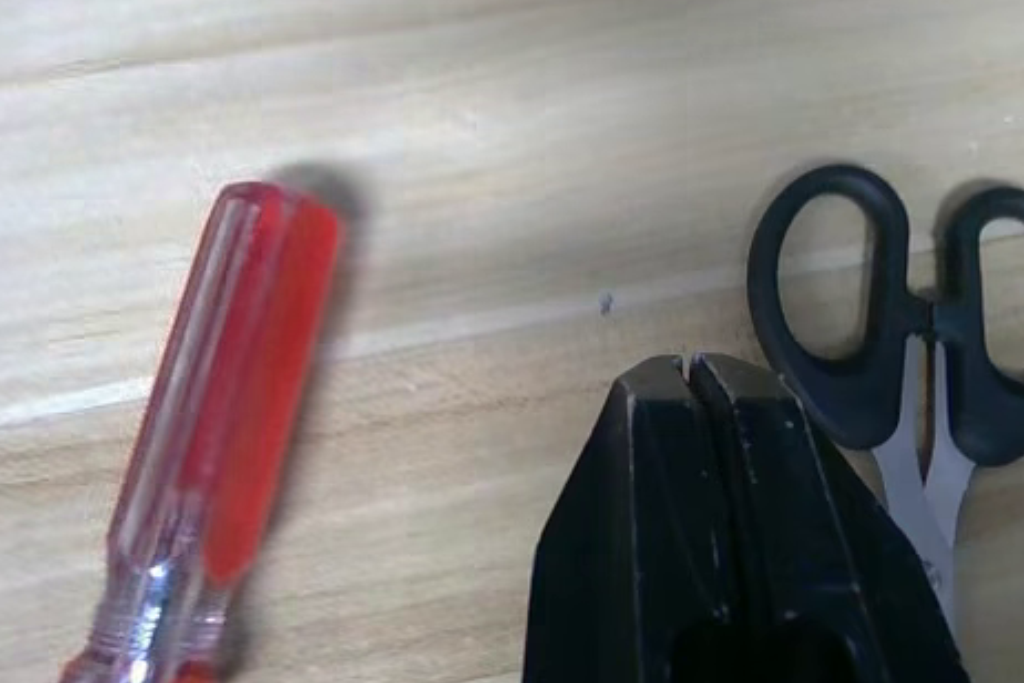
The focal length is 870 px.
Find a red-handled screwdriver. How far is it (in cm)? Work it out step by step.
Pixel: (205, 466)
Endpoints: (122, 492), (259, 536)
Size in pixels = sqrt((259 - 122)^2 + (536 - 492)^2) = 144 px
Physical size ≈ 2.2 cm
Distance = focal length * physical size / size in pixels = 870 * 2.2 / 144 = 13.3 cm
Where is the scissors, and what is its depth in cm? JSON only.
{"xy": [994, 415], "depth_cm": 15.2}
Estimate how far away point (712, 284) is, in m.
0.164
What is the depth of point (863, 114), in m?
0.177
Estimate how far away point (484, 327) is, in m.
0.159
